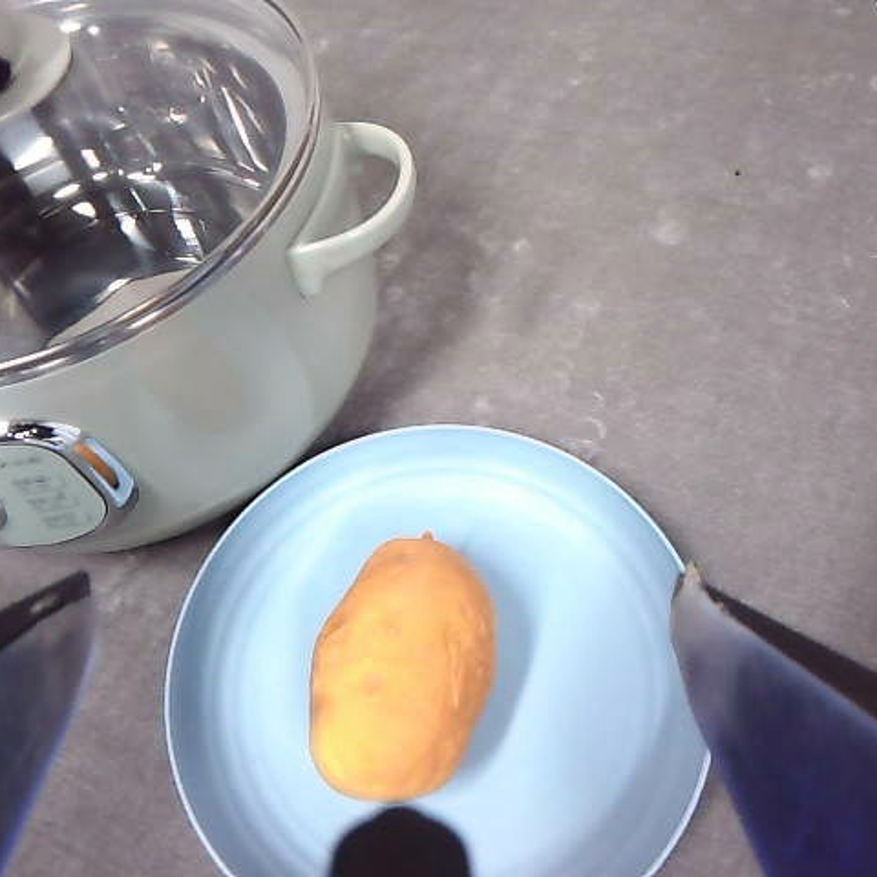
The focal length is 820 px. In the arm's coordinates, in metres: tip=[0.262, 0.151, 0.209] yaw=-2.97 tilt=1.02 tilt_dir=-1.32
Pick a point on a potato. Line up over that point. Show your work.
Potato: at (402, 662)
Where the gripper would land: (448, 847)
Gap right in the image ~ -0.010 m
Gap up in the image ~ 0.042 m
Image right, in the arm's axes = (cos(yaw), sin(yaw)) = (cos(-2.97), sin(-2.97)) = (-0.985, -0.171)
Image up, in the arm's axes = (-sin(yaw), cos(yaw)) = (0.171, -0.985)
Move = gap right * image right + gap up * image up = -0.010 * (-0.985, -0.171) + 0.042 * (0.171, -0.985) = (0.017, -0.040) m
New position = tip + move = (0.262, 0.151) + (0.017, -0.040) = (0.279, 0.111) m
Length of the move = sqrt(0.017**2 + (-0.040)**2) = 0.043 m
Lined up already (within 0.02 m)? 0.043 >= 0.02, so no
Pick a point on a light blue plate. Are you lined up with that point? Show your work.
Light blue plate: at (578, 781)
Where the gripper would land: (448, 847)
Gap right in the image ~ 0.020 m
Gap up in the image ~ -0.044 m (measured in the arm's xy plane; from this camera angle, the point appears above the landing spot)
Image right, in the arm's axes = (cos(yaw), sin(yaw)) = (cos(-2.97), sin(-2.97)) = (-0.985, -0.171)
Image up, in the arm's axes = (-sin(yaw), cos(yaw)) = (0.171, -0.985)
Move = gap right * image right + gap up * image up = 0.020 * (-0.985, -0.171) + (-0.044) * (0.171, -0.985) = (-0.027, 0.040) m
New position = tip + move = (0.262, 0.151) + (-0.027, 0.040) = (0.235, 0.191) m
Length of the move = sqrt((-0.027)**2 + 0.040**2) = 0.048 m
Lined up (within 0.02 m)? 0.048 >= 0.02, so no
